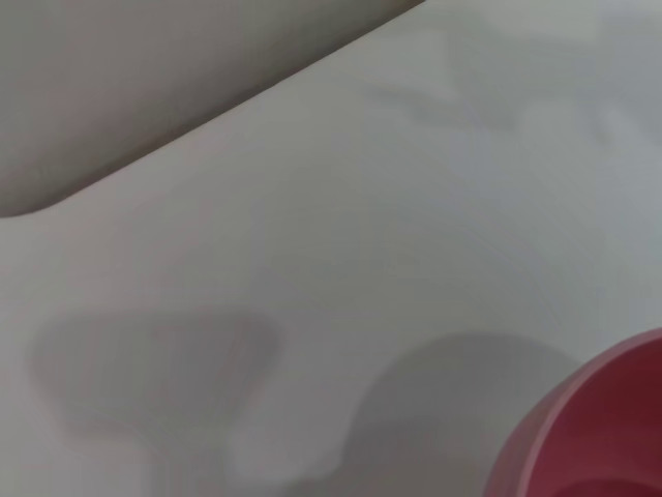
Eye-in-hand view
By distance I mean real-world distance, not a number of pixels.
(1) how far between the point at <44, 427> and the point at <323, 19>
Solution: approximately 27.7 centimeters
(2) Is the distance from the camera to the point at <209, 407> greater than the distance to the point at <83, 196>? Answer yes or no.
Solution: no
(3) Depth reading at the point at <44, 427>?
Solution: approximately 26.0 centimeters
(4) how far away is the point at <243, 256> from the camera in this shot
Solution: approximately 30.7 centimeters
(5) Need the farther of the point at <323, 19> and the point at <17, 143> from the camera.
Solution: the point at <323, 19>
